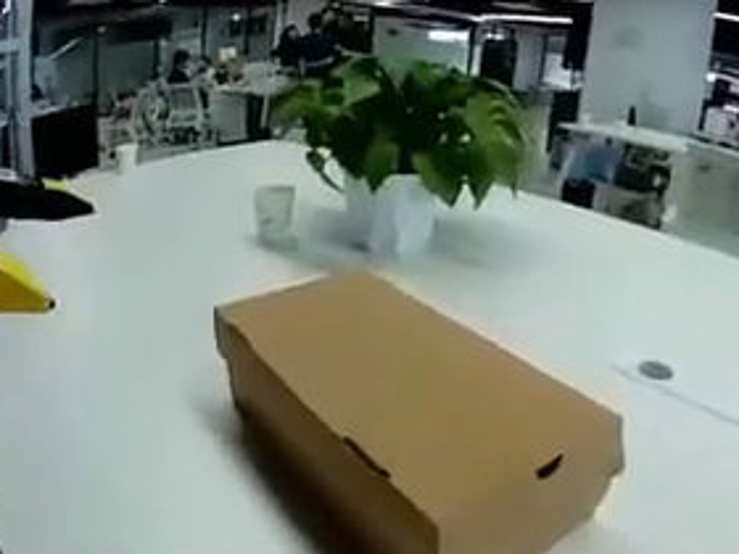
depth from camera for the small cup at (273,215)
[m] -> 0.893 m
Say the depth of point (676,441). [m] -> 0.420 m
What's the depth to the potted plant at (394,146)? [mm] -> 713 mm
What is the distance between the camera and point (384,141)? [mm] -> 707 mm
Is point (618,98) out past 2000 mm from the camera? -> yes
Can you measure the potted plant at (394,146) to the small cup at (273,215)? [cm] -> 26.8 cm
